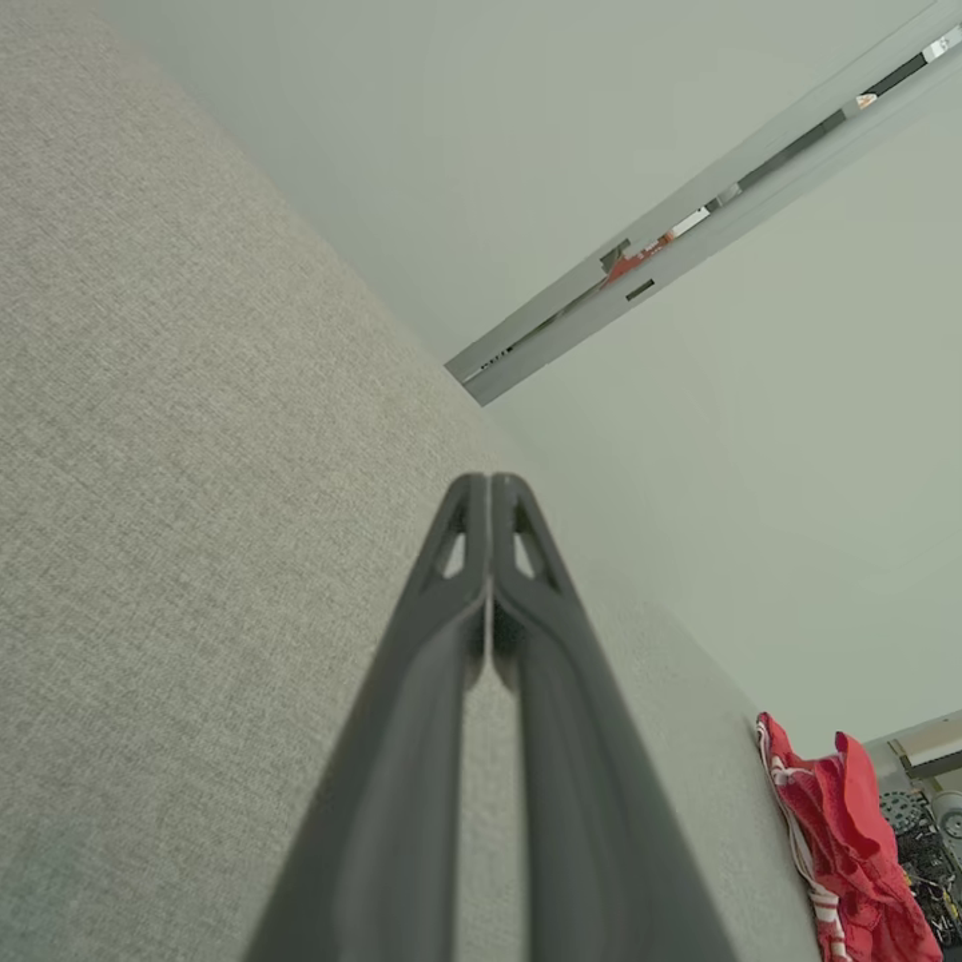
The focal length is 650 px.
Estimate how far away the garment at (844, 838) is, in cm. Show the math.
Physical size ≈ 8.0 cm
Edges: (793, 858), (887, 823)
Size in the image = sqrt((887 - 793)^2 + (858 - 823)^2) = 100 px
Depth = focal length * physical size / size in the image = 650 * 8.0 / 100 = 52.0 cm
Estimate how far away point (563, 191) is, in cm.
68.5
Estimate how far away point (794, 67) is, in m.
0.603
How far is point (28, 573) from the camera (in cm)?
17.5
